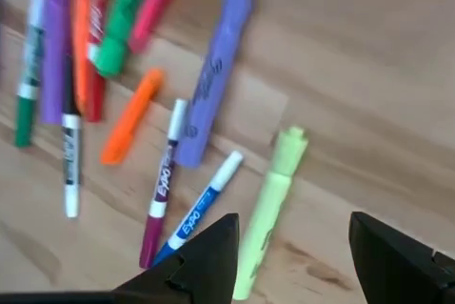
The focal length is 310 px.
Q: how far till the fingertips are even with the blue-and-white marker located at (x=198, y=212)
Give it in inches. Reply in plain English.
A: Looking down the gripper's axis, the fingertips are behind the blue-and-white marker located at (x=198, y=212) by 4.0in.
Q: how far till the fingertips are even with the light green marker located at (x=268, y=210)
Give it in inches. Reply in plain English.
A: Looking down the gripper's axis, the fingertips are behind the light green marker located at (x=268, y=210) by 3.1in.
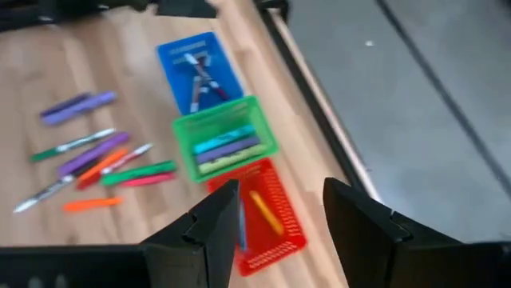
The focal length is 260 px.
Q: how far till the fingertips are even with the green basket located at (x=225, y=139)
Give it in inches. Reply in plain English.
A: Looking down the gripper's axis, the fingertips are behind the green basket located at (x=225, y=139) by 13.6in.
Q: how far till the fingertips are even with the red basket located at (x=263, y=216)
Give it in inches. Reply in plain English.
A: Looking down the gripper's axis, the fingertips are behind the red basket located at (x=263, y=216) by 11.0in.
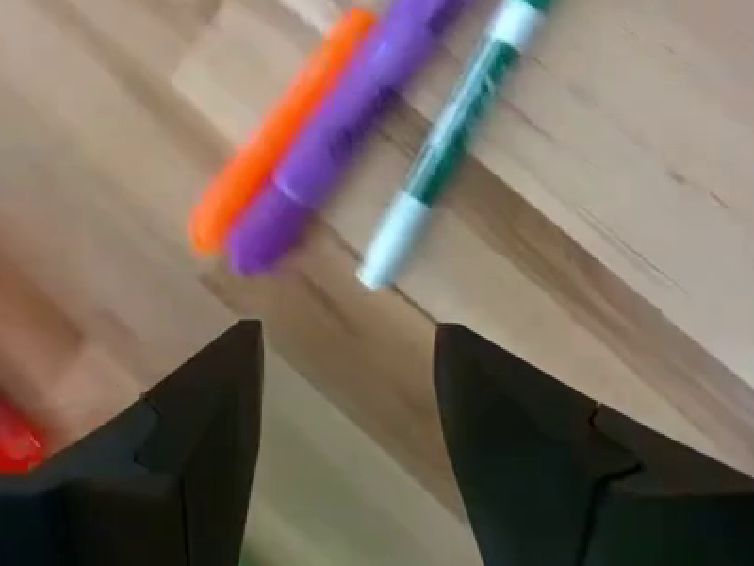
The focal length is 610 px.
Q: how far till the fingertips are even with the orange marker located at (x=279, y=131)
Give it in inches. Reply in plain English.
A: Looking down the gripper's axis, the fingertips are behind the orange marker located at (x=279, y=131) by 3.8in.
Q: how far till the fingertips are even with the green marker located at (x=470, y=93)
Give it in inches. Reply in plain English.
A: Looking down the gripper's axis, the fingertips are behind the green marker located at (x=470, y=93) by 3.1in.
